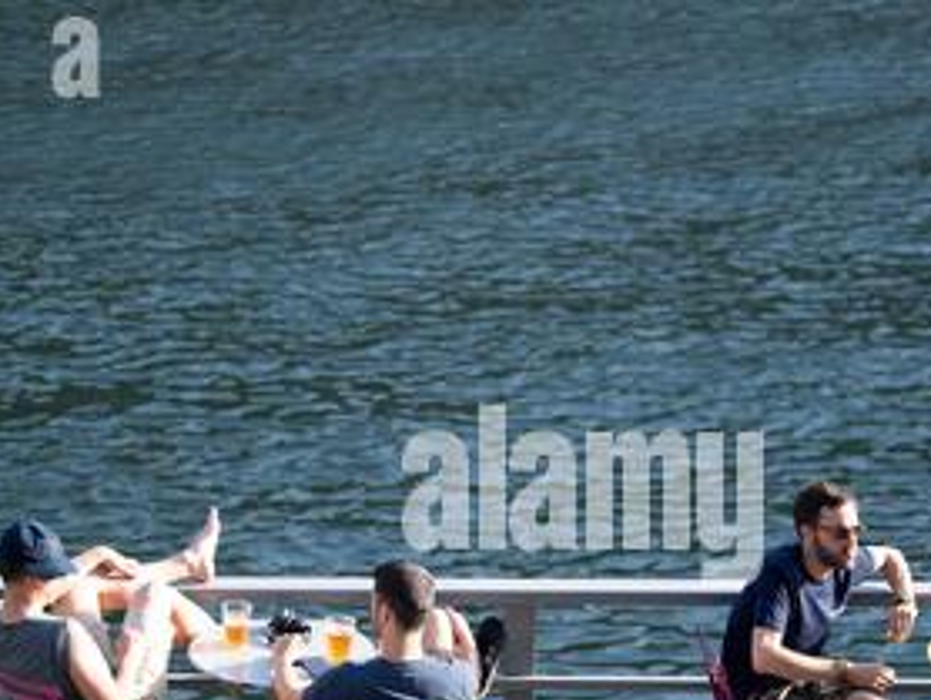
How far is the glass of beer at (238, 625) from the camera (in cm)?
1087.5
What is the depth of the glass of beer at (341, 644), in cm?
1086.3
